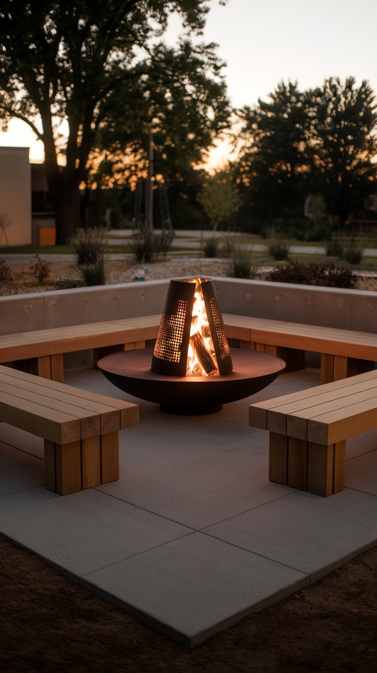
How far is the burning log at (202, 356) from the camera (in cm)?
454.7
